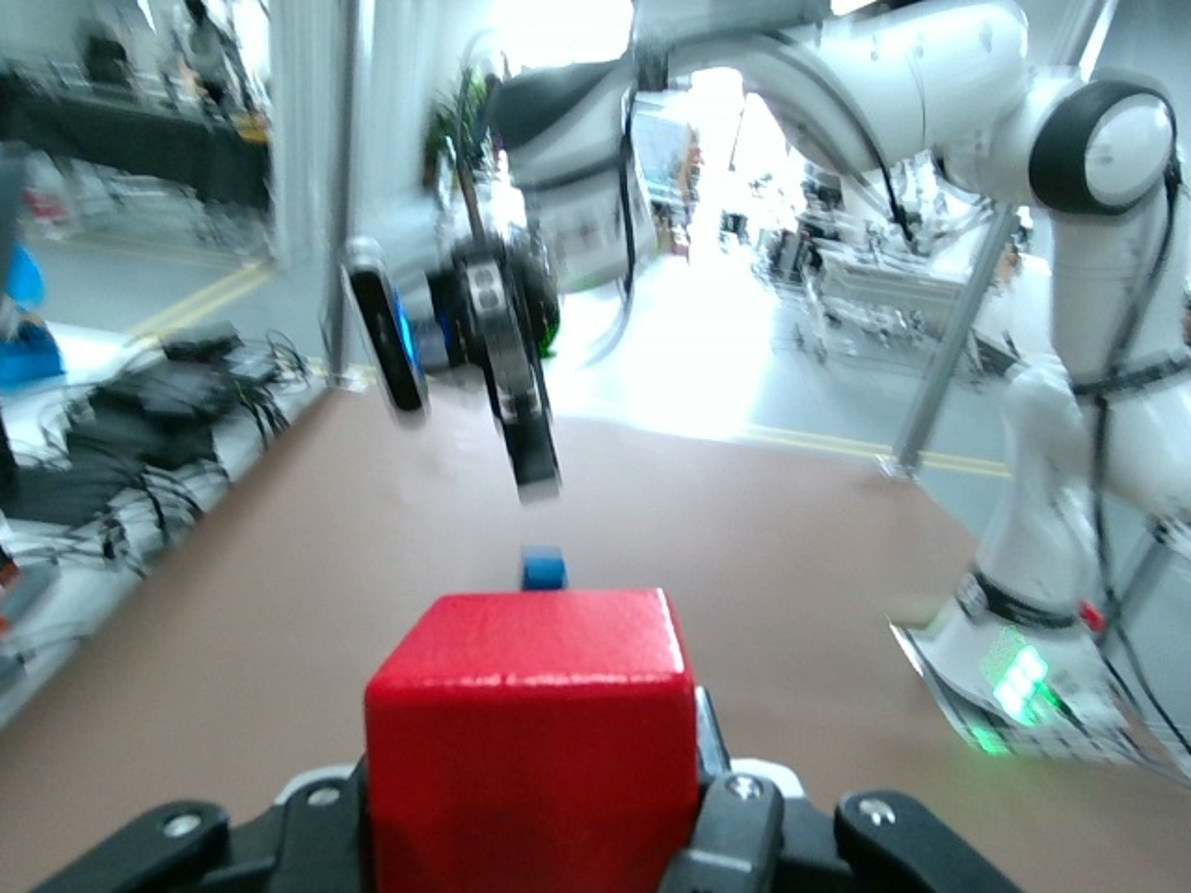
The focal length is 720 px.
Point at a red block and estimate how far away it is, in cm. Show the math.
Position in the image: (531, 715)
Edges: (368, 746), (695, 740)
Apparent span = √((695 - 368)² + (746 - 740)²) = 327 px
True span ≈ 5.0 cm
Distance = focal length × true span / apparent span = 720 × 5.0 / 327 = 11.0 cm
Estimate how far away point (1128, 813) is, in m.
0.764
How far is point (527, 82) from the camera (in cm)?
47.4
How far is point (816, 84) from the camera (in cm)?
47.5
